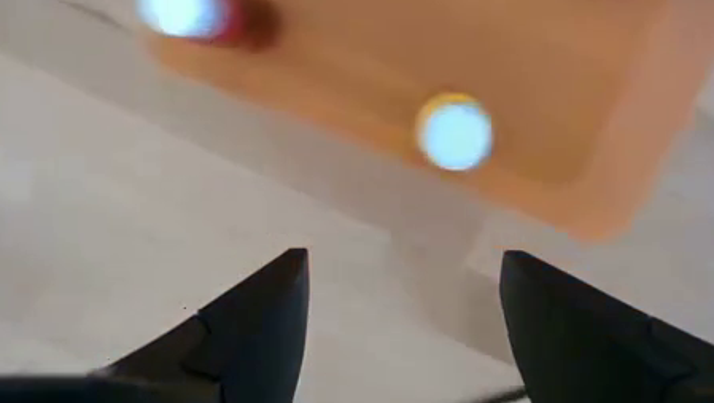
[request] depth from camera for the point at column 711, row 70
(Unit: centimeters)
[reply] Estimated at 27.7cm.
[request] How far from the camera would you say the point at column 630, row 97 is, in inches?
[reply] Maybe 11.3in.
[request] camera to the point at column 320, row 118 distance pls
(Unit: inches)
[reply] I'd estimate 12.4in.
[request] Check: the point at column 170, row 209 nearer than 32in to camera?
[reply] Yes.
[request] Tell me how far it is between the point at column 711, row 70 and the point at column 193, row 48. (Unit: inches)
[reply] I get 11.8in.
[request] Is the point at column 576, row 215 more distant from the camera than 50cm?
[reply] No.
